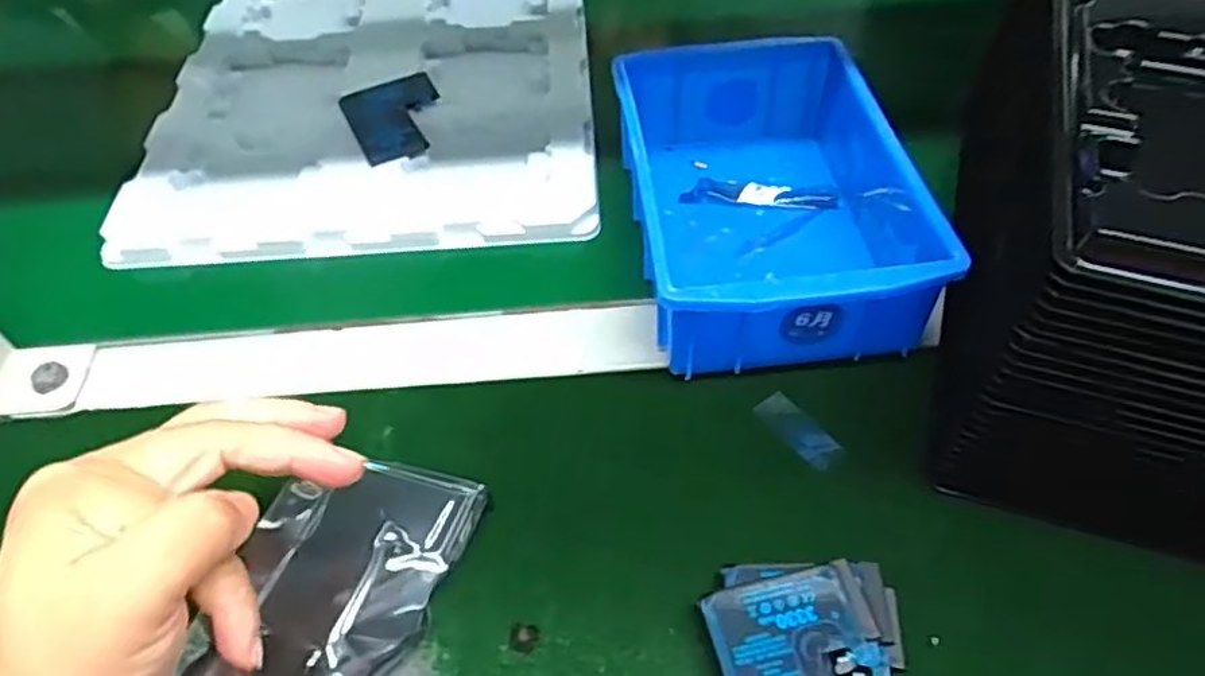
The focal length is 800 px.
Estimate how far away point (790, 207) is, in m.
0.377
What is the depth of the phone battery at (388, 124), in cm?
50.4
